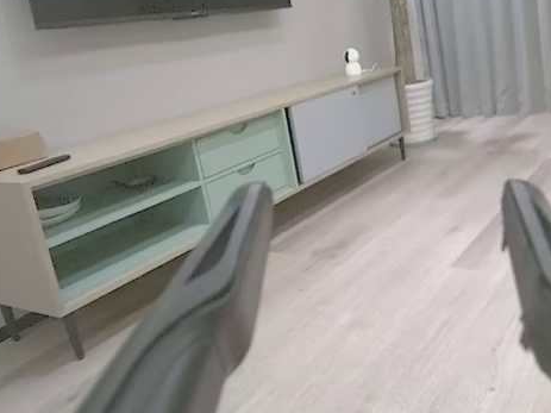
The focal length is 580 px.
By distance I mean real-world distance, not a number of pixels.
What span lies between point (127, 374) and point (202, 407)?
0.011 meters

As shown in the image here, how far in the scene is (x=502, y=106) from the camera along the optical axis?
3.741 m

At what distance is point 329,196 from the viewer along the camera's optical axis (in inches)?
107.19

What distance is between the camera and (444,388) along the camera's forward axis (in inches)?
47.63

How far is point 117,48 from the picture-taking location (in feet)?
7.030

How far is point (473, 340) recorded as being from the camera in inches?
53.06

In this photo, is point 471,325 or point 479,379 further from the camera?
point 471,325

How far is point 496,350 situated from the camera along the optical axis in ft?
4.226

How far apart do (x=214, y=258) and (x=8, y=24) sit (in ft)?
6.629

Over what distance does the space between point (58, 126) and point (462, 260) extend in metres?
1.367

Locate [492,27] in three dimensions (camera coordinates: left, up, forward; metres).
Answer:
(-1.436, 1.189, 3.625)

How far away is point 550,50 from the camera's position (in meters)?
3.430

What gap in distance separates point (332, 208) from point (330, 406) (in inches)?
52.97

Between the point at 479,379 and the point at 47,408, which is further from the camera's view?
the point at 47,408

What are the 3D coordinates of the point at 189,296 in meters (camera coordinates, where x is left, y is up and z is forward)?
(0.011, -0.012, 0.086)

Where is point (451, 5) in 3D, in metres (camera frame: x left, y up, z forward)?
(-1.193, 1.372, 3.741)

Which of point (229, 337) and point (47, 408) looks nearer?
point (229, 337)

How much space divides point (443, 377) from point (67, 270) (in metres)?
1.163

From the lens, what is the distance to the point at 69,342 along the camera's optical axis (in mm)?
1847

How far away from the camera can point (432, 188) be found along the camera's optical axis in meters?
2.511

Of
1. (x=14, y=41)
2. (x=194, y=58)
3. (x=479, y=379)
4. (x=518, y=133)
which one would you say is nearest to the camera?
(x=479, y=379)

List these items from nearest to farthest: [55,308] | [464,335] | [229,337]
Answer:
[229,337] → [464,335] → [55,308]

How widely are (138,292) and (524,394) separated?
4.430 feet
